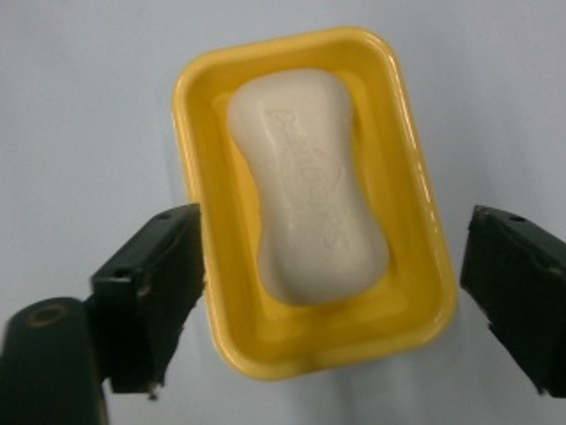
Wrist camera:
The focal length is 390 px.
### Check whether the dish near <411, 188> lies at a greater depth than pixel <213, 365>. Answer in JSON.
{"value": false}

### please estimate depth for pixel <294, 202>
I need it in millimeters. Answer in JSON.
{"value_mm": 141}

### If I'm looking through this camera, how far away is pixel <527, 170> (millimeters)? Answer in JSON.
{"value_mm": 186}

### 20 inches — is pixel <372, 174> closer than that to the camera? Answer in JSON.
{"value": true}

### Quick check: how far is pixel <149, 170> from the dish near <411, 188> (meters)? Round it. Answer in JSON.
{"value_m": 0.12}

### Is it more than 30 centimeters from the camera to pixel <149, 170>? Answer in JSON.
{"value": false}

